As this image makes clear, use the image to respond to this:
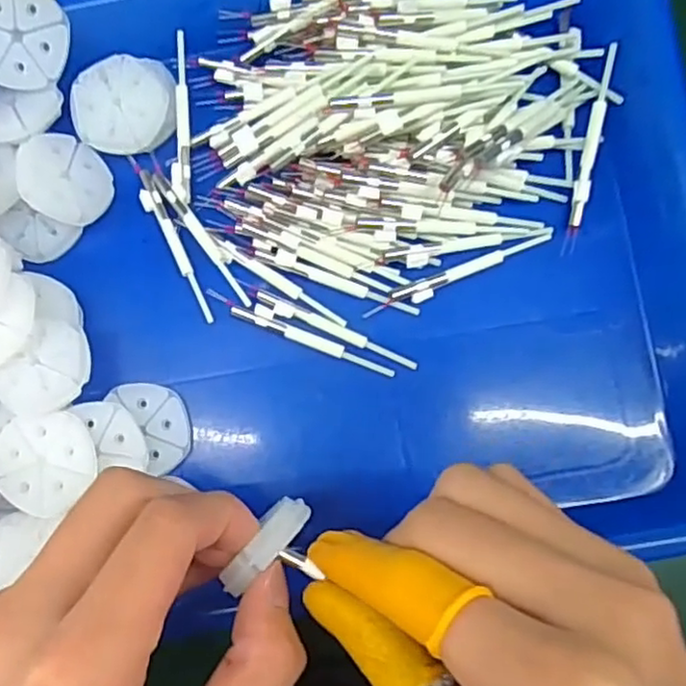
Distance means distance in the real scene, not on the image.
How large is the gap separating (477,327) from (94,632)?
0.626ft

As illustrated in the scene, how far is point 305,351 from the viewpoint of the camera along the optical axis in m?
0.273

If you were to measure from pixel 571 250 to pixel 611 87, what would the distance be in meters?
0.064

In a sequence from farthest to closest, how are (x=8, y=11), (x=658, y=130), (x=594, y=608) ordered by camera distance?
(x=658, y=130) → (x=8, y=11) → (x=594, y=608)

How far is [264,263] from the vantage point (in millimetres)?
273

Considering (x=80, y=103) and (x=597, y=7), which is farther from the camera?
(x=597, y=7)

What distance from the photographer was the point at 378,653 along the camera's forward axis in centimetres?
18.5

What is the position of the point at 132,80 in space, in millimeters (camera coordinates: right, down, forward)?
(-86, -105, 273)

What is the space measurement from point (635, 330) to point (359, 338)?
10.9cm

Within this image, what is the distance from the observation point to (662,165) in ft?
0.928

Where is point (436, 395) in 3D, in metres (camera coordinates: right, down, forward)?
(0.036, 0.022, 0.276)

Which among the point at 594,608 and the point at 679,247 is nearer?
the point at 594,608

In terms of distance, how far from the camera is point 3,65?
260 millimetres

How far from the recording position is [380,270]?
10.88 inches

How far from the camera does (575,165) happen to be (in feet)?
0.961

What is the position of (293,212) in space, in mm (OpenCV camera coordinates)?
(-21, -50, 269)

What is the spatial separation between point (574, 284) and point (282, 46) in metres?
0.152

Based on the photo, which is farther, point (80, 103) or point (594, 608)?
point (80, 103)

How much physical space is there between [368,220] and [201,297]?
7.2 cm

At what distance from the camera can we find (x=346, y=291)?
276 millimetres

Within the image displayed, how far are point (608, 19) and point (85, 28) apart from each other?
205mm

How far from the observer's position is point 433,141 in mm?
268

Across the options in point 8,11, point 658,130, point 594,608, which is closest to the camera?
point 594,608
